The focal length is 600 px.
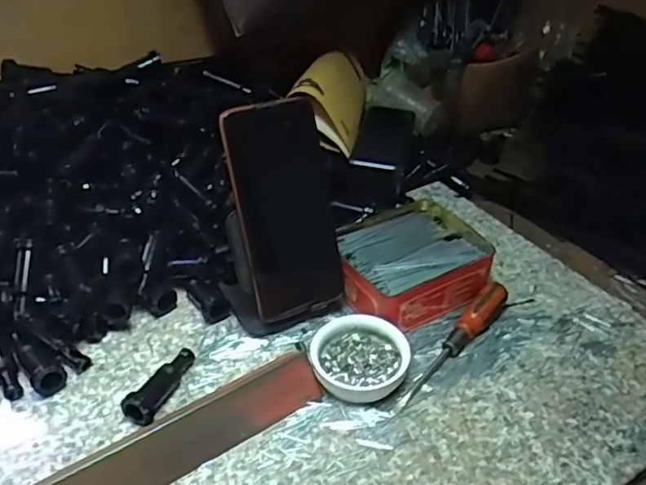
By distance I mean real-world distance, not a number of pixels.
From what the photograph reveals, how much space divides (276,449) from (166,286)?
0.601ft

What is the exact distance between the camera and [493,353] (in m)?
0.490

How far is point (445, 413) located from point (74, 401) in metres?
0.274

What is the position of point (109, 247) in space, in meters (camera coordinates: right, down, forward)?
(-0.187, 0.005, 0.531)

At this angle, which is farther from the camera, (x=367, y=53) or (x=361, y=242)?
(x=367, y=53)

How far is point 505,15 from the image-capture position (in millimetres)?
858

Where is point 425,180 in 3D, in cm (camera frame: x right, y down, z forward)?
(12.4, -7.5, 73.2)

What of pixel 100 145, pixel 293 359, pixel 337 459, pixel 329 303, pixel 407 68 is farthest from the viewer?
pixel 407 68

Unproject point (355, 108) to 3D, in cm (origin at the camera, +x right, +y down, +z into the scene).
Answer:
(4.0, -16.5, 74.5)

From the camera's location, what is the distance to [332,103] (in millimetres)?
648

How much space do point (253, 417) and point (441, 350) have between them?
161 mm

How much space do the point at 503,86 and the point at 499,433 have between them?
1.794 feet

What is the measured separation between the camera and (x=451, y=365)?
1.570 feet

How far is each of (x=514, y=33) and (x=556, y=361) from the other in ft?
1.825

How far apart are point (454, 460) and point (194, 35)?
53.6 cm

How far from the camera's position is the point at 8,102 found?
561 millimetres

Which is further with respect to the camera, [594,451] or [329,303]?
[329,303]

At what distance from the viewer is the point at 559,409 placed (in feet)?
1.469

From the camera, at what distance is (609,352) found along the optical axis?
1.621 ft

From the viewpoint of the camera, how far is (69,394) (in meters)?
0.453

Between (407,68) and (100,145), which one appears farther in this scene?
(407,68)

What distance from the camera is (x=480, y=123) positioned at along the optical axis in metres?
0.843

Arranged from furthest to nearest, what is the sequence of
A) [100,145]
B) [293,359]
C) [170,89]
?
[170,89] > [100,145] > [293,359]
